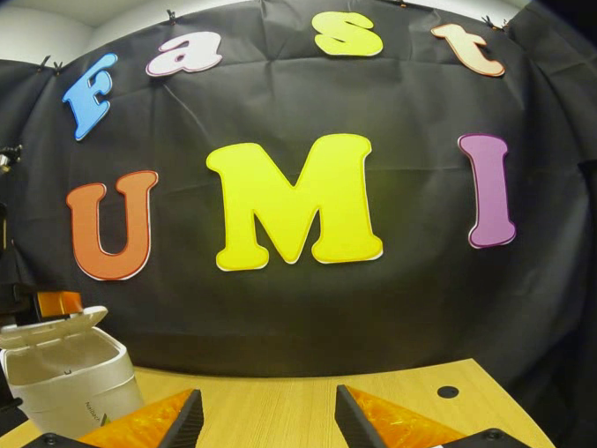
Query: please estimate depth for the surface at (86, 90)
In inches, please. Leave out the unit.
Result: 27.6
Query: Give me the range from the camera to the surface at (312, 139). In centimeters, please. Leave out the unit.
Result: 64.1
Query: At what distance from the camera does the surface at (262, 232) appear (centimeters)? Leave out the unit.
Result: 63.1
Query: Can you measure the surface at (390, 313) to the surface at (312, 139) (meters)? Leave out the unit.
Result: 0.496
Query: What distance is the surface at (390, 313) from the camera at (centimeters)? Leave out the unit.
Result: 61.6
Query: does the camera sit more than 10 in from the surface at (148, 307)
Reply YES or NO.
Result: YES
